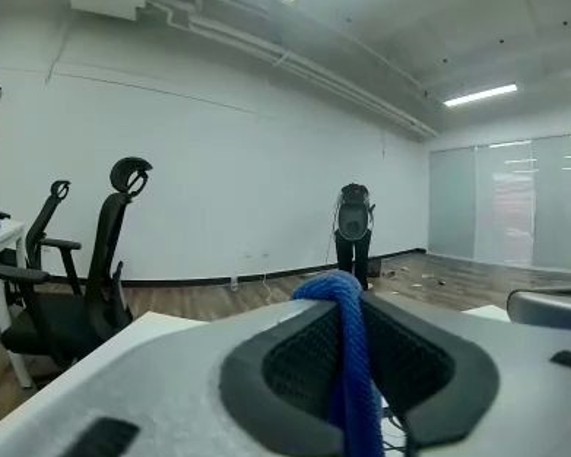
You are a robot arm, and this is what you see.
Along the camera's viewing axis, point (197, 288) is 276.7 centimeters out.
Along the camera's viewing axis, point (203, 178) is 265.3 centimeters out.
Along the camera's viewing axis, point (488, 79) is 235.4 centimeters out.
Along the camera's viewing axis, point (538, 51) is 121.9 centimeters out.
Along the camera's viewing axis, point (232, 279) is 283.0 centimeters out.
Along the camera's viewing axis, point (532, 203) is 224.8 centimeters out.
